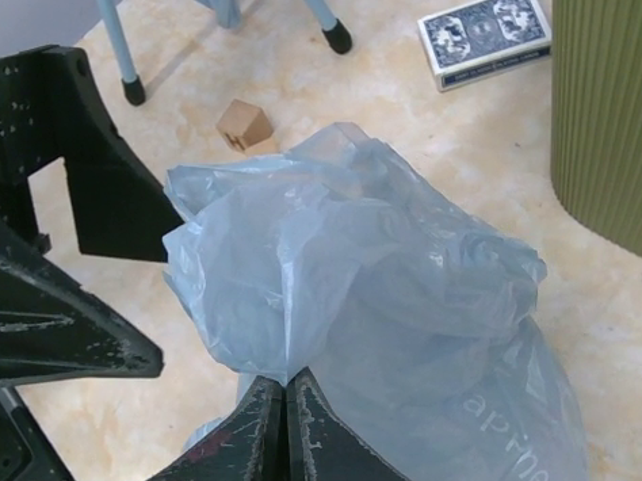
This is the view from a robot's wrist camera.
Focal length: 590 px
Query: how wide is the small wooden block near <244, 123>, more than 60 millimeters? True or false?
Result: False.
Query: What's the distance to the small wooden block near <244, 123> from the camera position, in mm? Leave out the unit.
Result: 470
